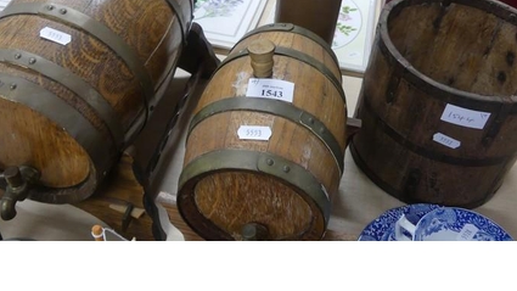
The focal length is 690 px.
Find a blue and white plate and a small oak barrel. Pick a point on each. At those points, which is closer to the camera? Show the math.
Blue and white plate: pixel (436, 224), depth: about 76.4 cm
Small oak barrel: pixel (281, 147), depth: about 66.3 cm
Comparison: 66.3 < 76.4
Closer to the camera: small oak barrel
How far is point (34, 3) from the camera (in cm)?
74.3
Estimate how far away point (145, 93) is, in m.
0.774
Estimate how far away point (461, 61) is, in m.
0.924
